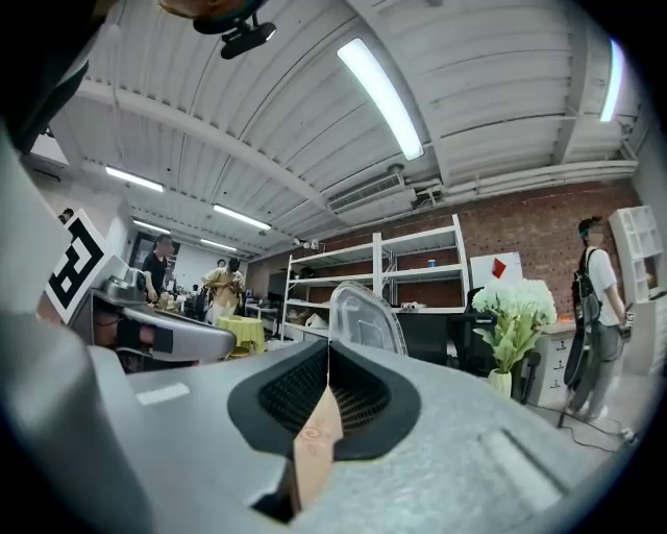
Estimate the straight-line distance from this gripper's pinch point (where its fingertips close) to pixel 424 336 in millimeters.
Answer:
1464

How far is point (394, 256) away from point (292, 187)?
1924mm

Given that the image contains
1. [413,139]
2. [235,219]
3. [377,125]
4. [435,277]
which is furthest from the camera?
[235,219]

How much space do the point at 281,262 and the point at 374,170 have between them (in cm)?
369.5

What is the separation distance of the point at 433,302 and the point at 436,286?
23.0 cm

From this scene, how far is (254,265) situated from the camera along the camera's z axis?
606.2cm

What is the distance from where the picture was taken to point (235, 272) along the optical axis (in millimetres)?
2333

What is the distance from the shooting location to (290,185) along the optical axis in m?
2.214

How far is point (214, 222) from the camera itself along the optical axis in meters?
3.697

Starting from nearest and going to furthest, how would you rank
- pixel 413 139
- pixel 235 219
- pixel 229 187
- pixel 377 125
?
pixel 413 139
pixel 377 125
pixel 229 187
pixel 235 219

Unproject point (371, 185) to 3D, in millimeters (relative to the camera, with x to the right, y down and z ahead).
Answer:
(592, -1085, 2038)

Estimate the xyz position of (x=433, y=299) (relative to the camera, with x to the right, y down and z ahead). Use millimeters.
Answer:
(1402, 508, 1872)

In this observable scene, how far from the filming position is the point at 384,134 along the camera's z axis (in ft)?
4.832

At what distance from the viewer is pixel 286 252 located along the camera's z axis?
4.710 m

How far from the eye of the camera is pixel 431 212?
216.1cm

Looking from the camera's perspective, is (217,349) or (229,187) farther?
(229,187)

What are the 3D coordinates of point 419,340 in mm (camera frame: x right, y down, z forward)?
(778, 676, 1168)

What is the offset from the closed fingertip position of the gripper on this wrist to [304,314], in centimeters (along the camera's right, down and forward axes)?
(-44.9, 91.5, 270.8)

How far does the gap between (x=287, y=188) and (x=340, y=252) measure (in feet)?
4.796

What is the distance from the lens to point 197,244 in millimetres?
4677

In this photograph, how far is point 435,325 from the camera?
1156 millimetres

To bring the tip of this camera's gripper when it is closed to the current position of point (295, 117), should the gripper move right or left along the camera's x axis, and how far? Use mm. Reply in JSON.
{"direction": "left", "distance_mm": 365}

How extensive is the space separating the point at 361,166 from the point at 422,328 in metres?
2.130

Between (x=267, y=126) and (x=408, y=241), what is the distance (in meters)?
2.192

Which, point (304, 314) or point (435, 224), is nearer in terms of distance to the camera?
point (435, 224)

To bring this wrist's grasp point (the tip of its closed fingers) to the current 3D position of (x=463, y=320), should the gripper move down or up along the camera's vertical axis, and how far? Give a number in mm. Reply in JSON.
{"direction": "down", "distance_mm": 302}

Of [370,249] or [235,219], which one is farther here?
[235,219]
